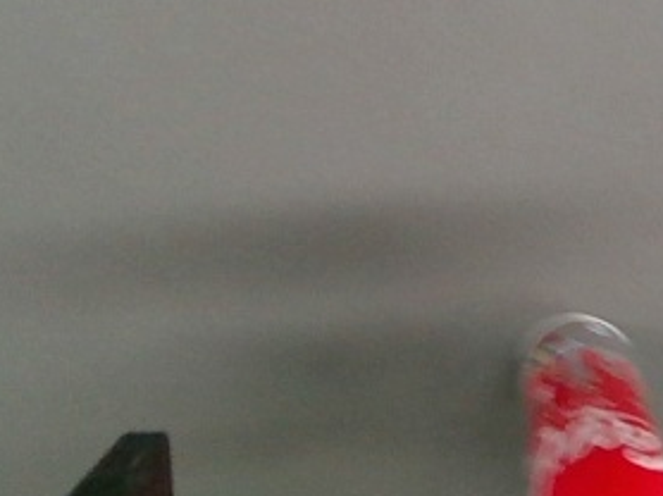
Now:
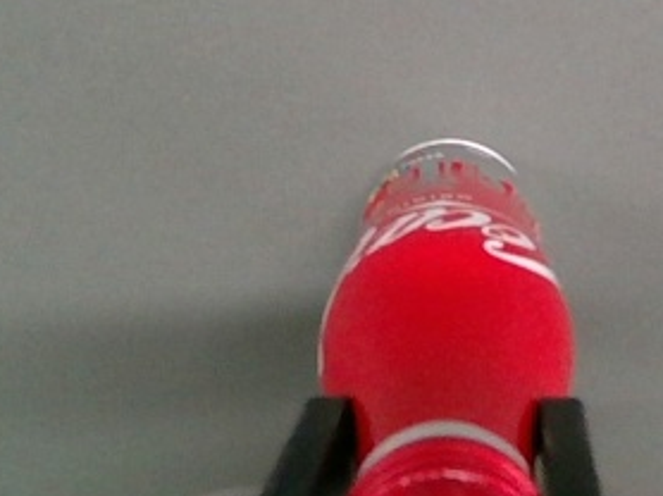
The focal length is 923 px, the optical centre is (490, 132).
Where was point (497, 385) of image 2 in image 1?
out of view
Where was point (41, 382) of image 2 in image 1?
[319, 484]
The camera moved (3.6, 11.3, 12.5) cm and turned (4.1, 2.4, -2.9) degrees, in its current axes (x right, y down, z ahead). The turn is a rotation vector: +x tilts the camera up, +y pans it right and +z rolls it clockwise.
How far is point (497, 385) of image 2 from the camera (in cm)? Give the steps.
Match in image 1: out of view, so can't triangulate
Depth ≈ 14.8 cm
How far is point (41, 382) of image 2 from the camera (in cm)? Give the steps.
Match in image 1: (319, 484)
Lens distortion: small
Without the rotation = (319, 484) rotated by (-4.1, -2.4, 2.9) degrees = (253, 555)
Parallax in x = 253 − 41 = 212 px
Pixels from centre = 253 − 490 = -237 px
Depth = (focal length × move right − pixels from centre × move ahead) ÷ parallax = (923 × 3.6 − (-237) × 12.5) ÷ 212 = (3322.8 − (-2962.5)) ÷ 212 = 6285.3 ÷ 212 = 29.6 cm
